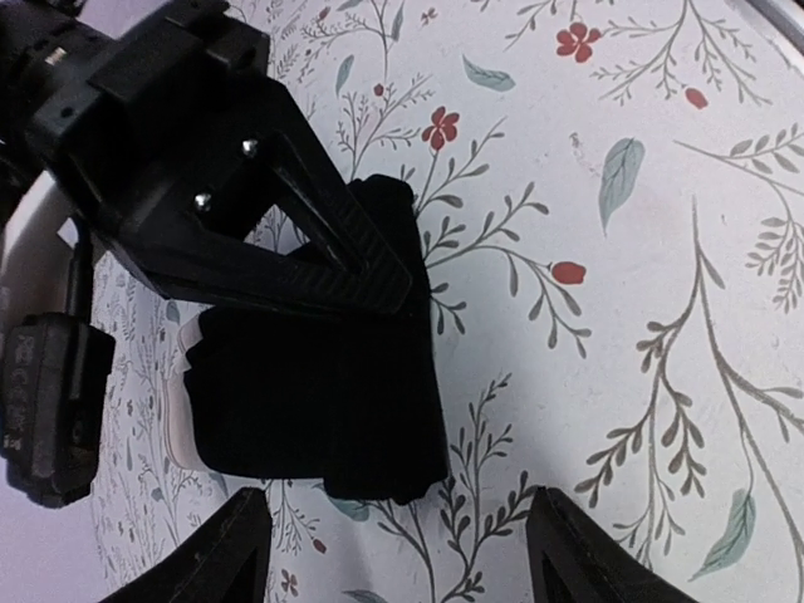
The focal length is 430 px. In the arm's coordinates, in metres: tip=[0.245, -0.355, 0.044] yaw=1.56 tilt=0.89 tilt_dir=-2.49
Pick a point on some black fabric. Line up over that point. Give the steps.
Black fabric: pixel (297, 396)
Spot straight below the gripper: (479, 480)
Offset right in the image ~ -0.082 m
Offset up in the image ~ 0.026 m
Image right, in the arm's axes = (cos(yaw), sin(yaw)) = (cos(1.56), sin(1.56)) = (0.011, 1.000)
Image up, in the arm's axes = (-sin(yaw), cos(yaw)) = (-1.000, 0.011)
Move = offset right * image right + offset up * image up = -0.082 * (0.011, 1.000) + 0.026 * (-1.000, 0.011) = (-0.027, -0.082) m
Goal = tip + move = (0.245, -0.355) + (-0.027, -0.082) = (0.218, -0.437) m
Length of the move = sqrt((-0.027)**2 + (-0.082)**2) = 0.086 m
Lined up before the move (within 0.02 m)? 0.086 >= 0.02, so no
